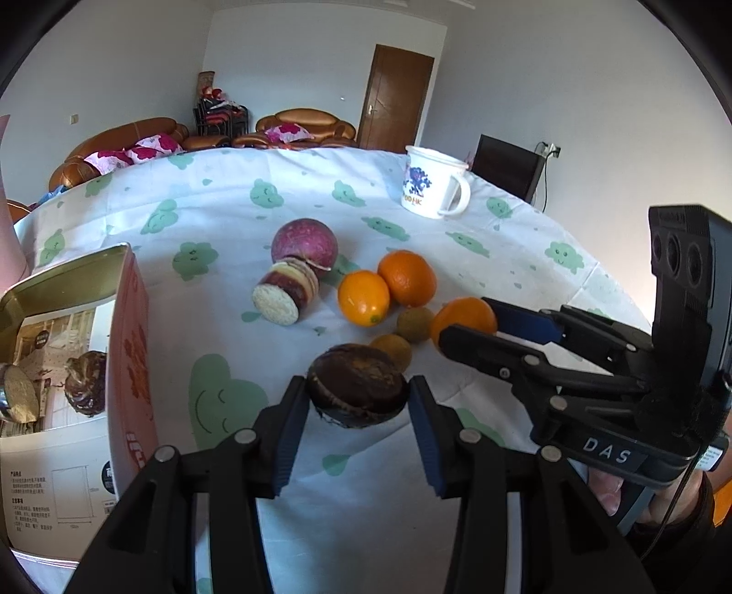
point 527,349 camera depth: 10.7 centimeters.
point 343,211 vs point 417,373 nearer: Point 417,373.
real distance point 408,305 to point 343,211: 20.5 centimeters.
